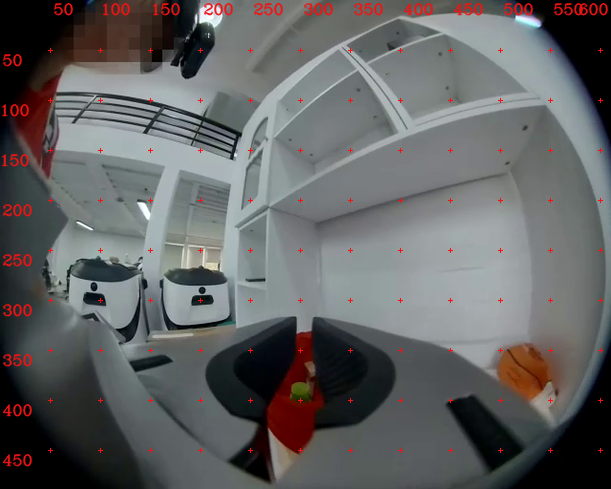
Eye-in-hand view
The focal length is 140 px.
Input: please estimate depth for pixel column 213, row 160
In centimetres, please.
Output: 171.8
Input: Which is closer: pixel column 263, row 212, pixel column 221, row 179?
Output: pixel column 263, row 212
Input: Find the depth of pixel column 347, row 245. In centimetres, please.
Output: 48.1
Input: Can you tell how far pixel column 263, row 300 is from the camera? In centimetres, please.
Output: 61.5
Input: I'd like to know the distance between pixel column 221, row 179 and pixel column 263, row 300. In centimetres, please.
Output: 196.7
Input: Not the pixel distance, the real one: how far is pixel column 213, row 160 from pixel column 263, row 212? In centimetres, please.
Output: 206.8
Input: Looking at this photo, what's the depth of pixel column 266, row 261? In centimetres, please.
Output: 40.3
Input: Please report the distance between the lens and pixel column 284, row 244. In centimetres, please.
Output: 44.7
